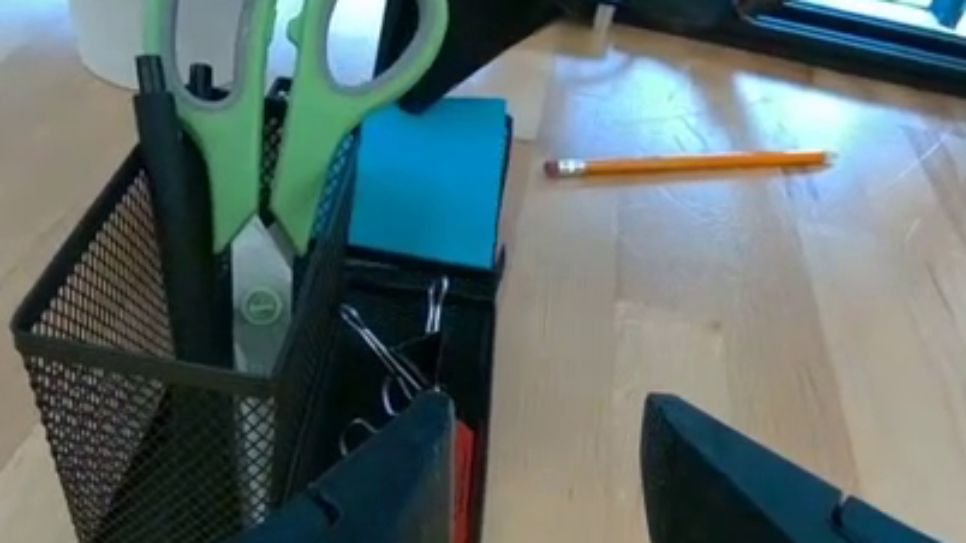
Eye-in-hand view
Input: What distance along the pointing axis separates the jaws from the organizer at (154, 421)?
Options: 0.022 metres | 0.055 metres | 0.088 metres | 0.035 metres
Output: 0.055 metres
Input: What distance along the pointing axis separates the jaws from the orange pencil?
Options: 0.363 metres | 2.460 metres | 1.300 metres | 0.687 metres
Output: 0.363 metres
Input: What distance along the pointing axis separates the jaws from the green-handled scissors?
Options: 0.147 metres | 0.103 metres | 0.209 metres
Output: 0.103 metres
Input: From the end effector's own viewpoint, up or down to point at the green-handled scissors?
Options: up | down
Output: up
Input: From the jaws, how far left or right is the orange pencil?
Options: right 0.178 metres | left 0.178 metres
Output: right 0.178 metres
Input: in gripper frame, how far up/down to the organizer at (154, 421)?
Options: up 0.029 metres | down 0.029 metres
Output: down 0.029 metres
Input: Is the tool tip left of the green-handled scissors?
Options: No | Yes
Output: No
